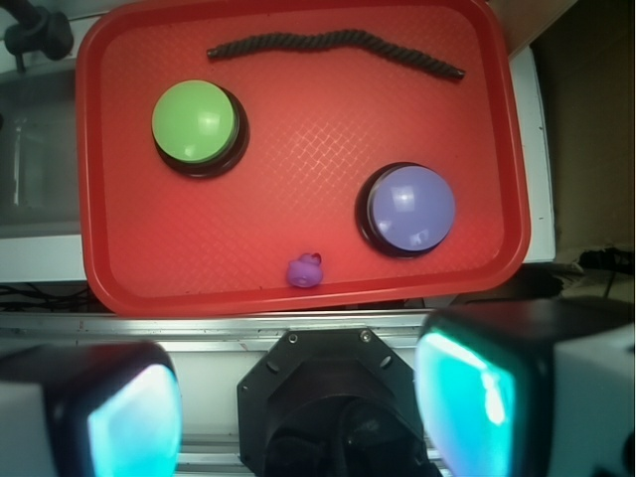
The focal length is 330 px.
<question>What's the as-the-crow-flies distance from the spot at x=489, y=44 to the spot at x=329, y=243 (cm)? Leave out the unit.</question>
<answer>26</answer>
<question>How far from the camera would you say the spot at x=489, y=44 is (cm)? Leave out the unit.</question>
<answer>31</answer>
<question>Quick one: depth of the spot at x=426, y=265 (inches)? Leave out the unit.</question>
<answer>12</answer>
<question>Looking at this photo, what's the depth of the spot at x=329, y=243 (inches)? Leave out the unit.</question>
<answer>12</answer>
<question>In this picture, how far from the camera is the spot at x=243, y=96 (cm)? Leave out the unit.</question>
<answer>30</answer>
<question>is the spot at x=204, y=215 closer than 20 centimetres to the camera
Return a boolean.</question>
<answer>false</answer>
